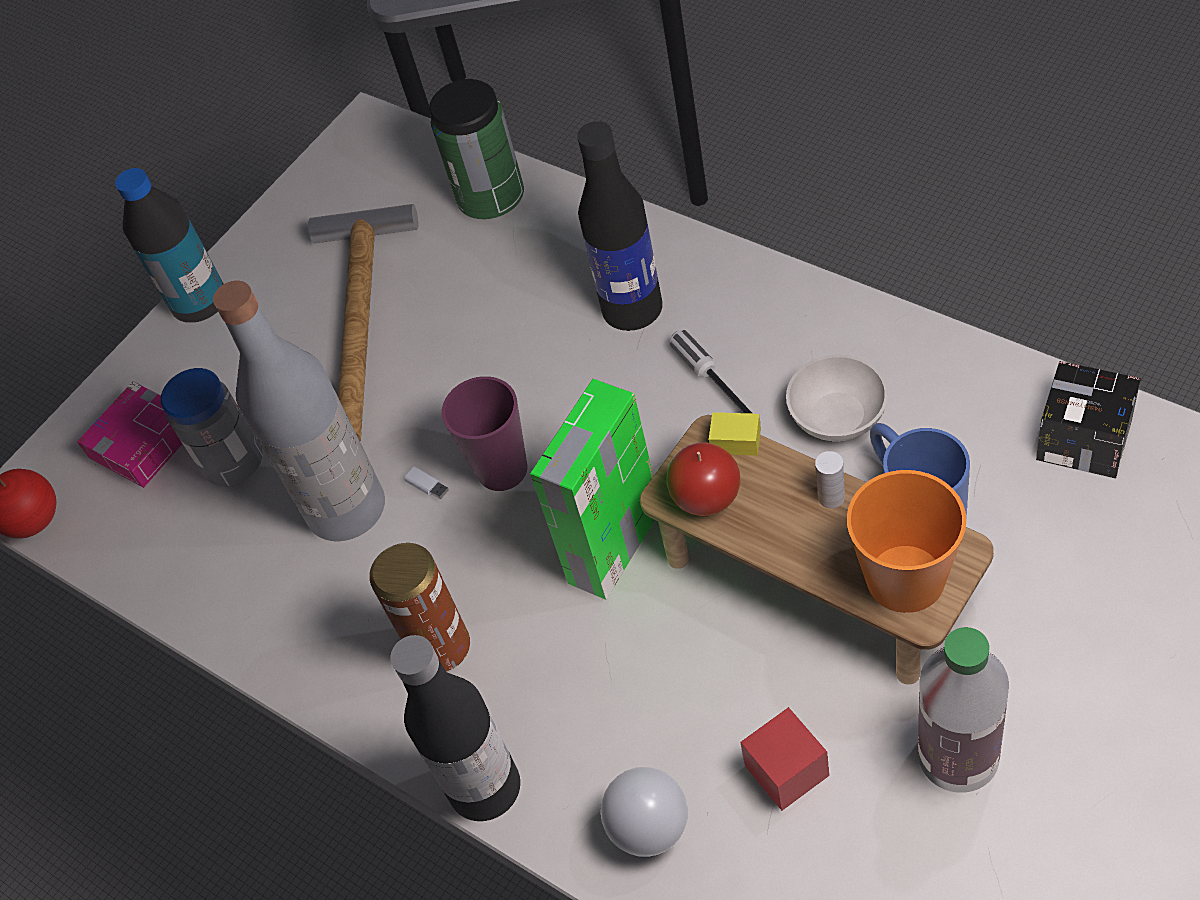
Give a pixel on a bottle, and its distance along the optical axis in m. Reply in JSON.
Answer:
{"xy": [962, 712], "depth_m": 1.095}

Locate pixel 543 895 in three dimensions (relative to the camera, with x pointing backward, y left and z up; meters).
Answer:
(-1.877, 0.067, -0.532)

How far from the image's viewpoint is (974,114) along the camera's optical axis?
2488 millimetres

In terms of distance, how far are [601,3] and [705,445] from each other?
1714 mm

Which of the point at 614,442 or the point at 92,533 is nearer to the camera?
the point at 614,442

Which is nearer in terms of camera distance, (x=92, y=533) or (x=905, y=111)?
(x=92, y=533)

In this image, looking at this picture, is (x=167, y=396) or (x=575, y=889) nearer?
(x=575, y=889)

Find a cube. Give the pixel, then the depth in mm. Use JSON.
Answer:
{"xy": [785, 758], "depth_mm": 1190}

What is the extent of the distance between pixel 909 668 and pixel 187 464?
70.8 centimetres

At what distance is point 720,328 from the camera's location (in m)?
1.49

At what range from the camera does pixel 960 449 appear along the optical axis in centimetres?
129.1

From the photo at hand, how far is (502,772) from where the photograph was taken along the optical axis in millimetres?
1211

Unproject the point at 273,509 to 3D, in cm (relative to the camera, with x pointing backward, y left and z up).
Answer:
(-145.5, 30.2, -5.5)

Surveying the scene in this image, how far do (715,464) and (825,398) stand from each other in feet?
0.73

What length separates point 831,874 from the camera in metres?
1.18

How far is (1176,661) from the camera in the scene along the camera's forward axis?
1.24 m

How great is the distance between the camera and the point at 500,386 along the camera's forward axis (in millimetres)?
1378

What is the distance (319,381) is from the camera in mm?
1283

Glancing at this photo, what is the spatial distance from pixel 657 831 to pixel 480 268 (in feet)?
2.13
